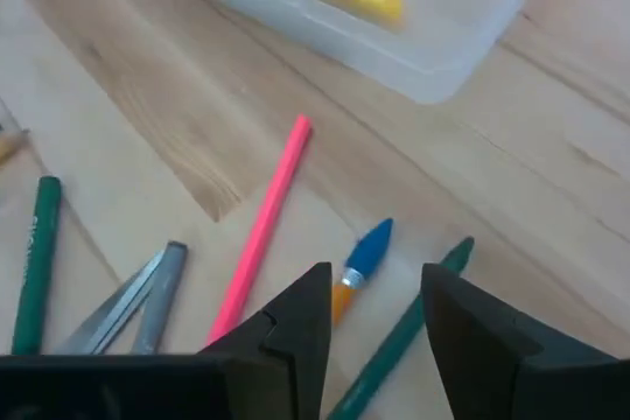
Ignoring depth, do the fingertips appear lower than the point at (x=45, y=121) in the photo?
Yes.
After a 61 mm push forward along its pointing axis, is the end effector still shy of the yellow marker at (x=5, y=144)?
Yes
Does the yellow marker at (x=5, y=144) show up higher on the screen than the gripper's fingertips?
Yes.
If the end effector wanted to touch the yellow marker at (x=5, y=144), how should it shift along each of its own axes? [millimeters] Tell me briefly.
Shift 179 mm left, 22 mm up and 92 mm forward.
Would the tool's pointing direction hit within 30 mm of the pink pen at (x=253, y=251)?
No
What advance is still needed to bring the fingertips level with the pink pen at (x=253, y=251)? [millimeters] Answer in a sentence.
The remaining forward travel before the fingers are even with the pink pen at (x=253, y=251) is 39 mm.
